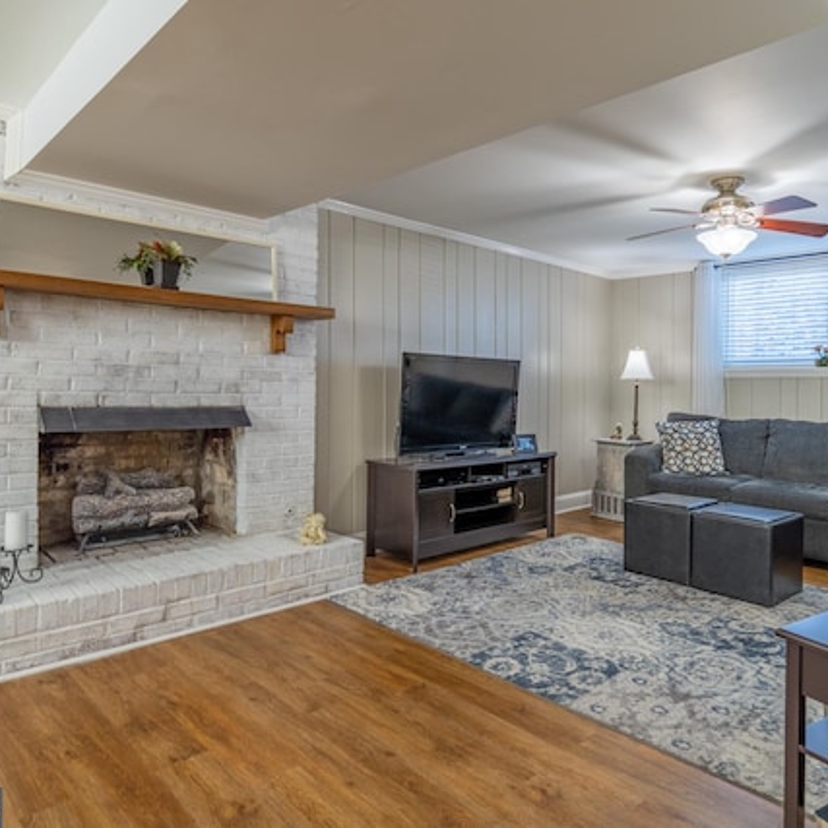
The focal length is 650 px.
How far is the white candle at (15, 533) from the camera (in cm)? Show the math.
Endpoints: (15, 510), (15, 551)
Actual size ≈ 17.8 cm
Apparent size = 551 − 510 = 41 px
Depth = focal length × actual size ÷ apparent size = 650 × 17.8 ÷ 41 = 282.2 cm
